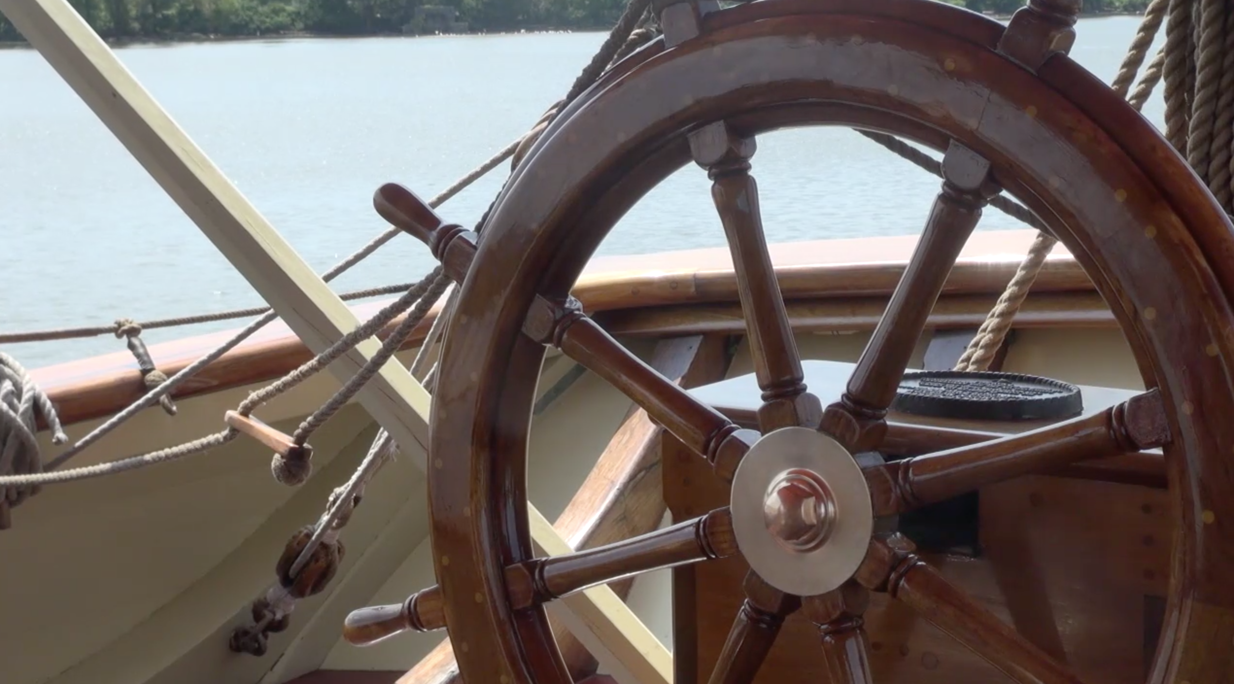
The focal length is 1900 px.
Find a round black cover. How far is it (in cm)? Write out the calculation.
Location: (985, 395)
Endpoints: (896, 393), (1081, 400)
Size in the image = √((1081 - 896)² + (400 - 393)²) = 185 px
True size ≈ 22.0 cm
Depth = focal length · true size / size in the image = 1900 · 22.0 / 185 = 225.9 cm
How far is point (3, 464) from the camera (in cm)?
336.4
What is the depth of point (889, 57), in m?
1.859
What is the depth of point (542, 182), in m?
2.039
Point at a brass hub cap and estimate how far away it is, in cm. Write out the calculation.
Location: (801, 511)
Endpoints: (785, 427), (818, 593)
Size in the image = √((818 - 785)² + (593 - 427)²) = 169 px
True size ≈ 17.2 cm
Depth = focal length · true size / size in the image = 1900 · 17.2 / 169 = 193.4 cm
